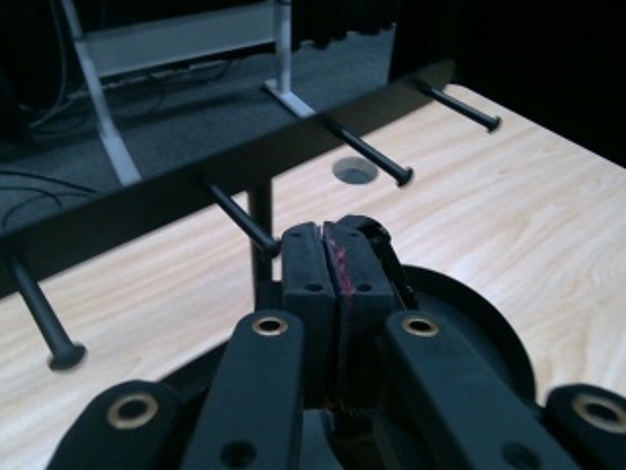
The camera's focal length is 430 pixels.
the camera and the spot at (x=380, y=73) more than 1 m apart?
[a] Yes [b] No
a
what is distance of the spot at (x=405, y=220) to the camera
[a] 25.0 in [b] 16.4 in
b
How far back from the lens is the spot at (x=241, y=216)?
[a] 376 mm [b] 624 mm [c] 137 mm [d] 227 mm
c
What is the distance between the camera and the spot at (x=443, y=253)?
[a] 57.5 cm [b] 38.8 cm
b
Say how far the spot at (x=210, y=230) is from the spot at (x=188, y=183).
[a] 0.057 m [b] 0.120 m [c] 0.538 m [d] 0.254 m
d
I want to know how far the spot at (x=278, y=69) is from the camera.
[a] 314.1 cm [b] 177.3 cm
b
